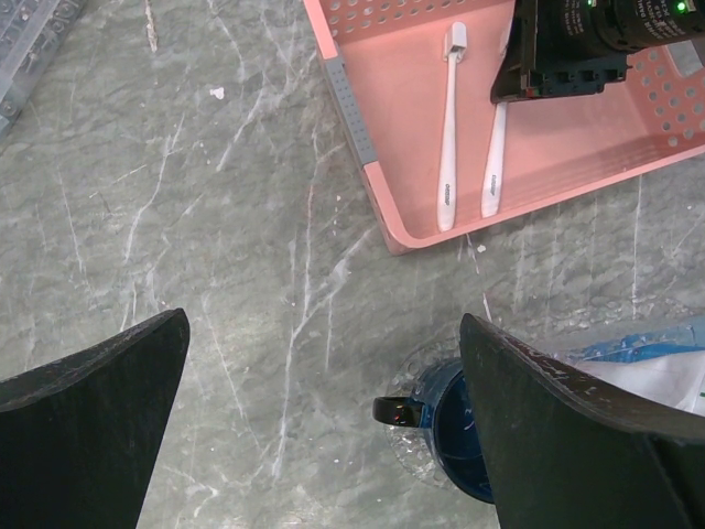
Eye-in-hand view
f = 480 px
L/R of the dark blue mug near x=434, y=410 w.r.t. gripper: Right
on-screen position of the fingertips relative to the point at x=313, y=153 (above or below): Below
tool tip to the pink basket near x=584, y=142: 0.378 m
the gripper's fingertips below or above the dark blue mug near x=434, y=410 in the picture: Above
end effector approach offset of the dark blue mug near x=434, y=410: 0.036 m
